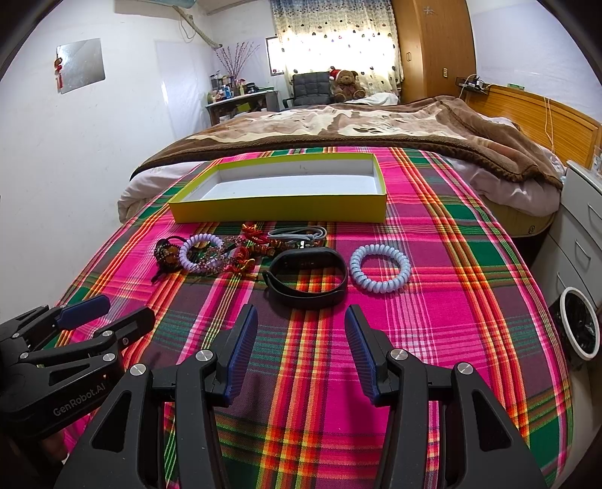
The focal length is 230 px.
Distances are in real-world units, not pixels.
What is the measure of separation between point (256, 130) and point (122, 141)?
3.580 feet

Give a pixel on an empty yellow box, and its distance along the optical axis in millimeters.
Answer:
[278, 211], 255 millimeters

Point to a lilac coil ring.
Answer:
(201, 253)

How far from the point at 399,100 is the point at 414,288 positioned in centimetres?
260.4

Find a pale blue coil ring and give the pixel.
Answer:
[380,273]

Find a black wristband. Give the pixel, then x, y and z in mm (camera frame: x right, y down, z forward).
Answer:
(307, 278), at (7, 22, 192)

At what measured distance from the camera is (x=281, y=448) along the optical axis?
3.62 inches

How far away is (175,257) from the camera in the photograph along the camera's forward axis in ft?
0.73

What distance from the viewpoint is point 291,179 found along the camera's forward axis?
0.35 m

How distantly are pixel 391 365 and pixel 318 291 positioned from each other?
110mm

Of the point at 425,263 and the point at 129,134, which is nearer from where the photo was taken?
the point at 425,263

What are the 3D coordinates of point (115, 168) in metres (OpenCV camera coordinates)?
(-1.264, -0.581, 1.144)

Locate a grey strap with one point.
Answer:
(297, 234)

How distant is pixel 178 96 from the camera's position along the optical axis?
1.61m

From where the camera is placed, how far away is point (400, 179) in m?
0.32

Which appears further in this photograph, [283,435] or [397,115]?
[397,115]

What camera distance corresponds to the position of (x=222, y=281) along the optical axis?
20.2 centimetres

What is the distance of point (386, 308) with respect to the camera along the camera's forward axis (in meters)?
0.16

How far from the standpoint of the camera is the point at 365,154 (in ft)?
1.08

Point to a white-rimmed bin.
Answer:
[579, 324]

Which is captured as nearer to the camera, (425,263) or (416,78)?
(425,263)

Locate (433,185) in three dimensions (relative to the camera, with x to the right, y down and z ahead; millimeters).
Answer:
(201, -100, 294)

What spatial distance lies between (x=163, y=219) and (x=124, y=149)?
4.982 ft
